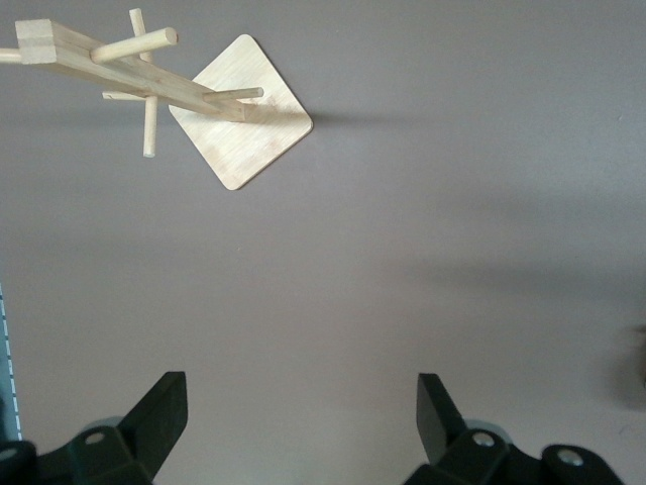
Q: Estimate, in the real 3D scene, the distance from the point at x=192, y=107 to the point at x=91, y=147. [cm]
A: About 29.4 centimetres
Q: What depth would a depth sensor at the camera report for the point at x=236, y=274, in cm?
A: About 61.4 centimetres
Q: How far back from the lens is the point at x=290, y=193, in cm?
A: About 57.6 centimetres
Q: Which lies at a shorter distance from the camera: the point at x=192, y=107 or the point at x=260, y=40?
A: The point at x=192, y=107
Q: How far back from the lens is the point at x=91, y=147, in cm?
A: About 61.3 centimetres
Q: So how far away from us is the point at x=402, y=212 in this picture, in cm?
A: About 55.5 centimetres
